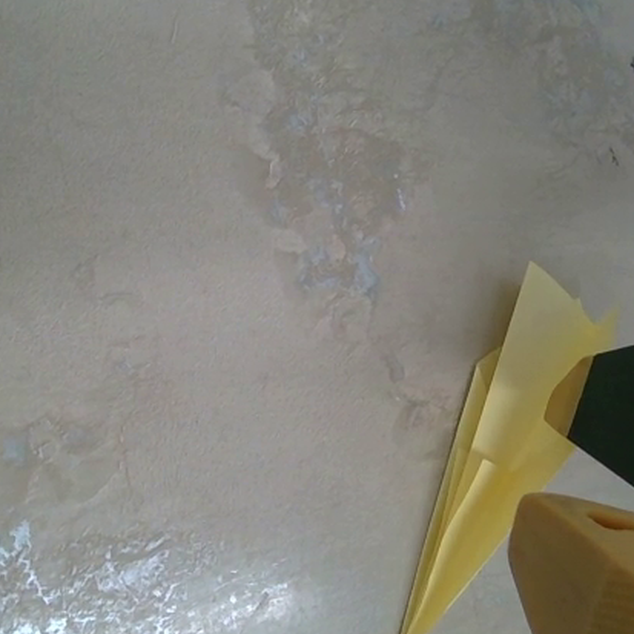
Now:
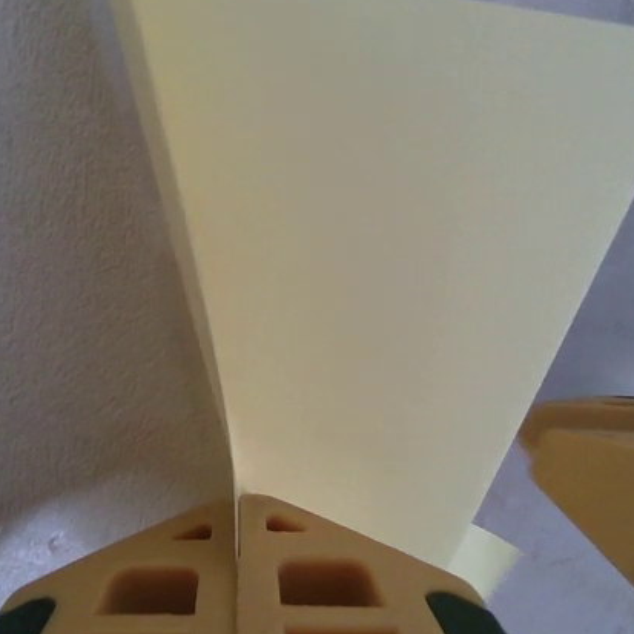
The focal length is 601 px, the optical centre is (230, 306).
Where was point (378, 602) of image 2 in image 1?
on the gripper
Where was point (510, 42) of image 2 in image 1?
[451, 122]
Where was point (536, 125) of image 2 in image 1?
[484, 163]
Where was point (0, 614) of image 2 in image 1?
on the gripper
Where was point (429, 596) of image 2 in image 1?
on the gripper
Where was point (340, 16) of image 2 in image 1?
[342, 134]
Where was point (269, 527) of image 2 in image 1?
on the gripper
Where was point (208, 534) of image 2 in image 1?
on the gripper
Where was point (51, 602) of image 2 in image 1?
on the gripper
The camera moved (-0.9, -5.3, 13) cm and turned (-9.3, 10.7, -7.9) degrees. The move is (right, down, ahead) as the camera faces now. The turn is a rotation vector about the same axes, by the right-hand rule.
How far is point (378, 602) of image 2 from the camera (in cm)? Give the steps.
Match in image 1: it moves with the camera, so can't triangulate
Estimated depth ≈ 6.3 cm
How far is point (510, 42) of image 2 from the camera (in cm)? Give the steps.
Match in image 1: (451, 122)
Lens distortion: small
Without the rotation = (451, 122) rotated by (9.3, -10.7, 7.9) degrees = (369, 48)
Disparity in x = 369 - 510 = -141 px
Pixels from centre = 369 - 230 = 139 px
Depth = (focal length * move right - pixels from centre * move ahead) / disparity = (601 * (-0.9) - 139 * 13) / (-141) = (-540.9 - 1807) / (-141) = -2347.9 / (-141) = 16.7 cm
